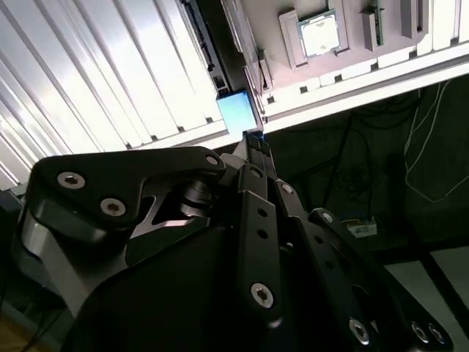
The true width of the processor chip located at (318, 31) is 0.036 meters.
